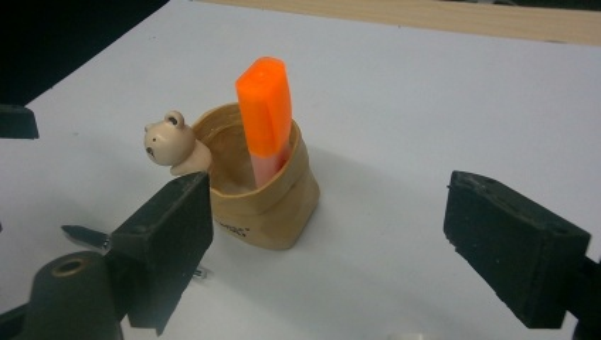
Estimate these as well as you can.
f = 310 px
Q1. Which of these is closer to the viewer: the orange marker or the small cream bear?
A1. I'd say the orange marker.

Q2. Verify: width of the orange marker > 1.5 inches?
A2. no

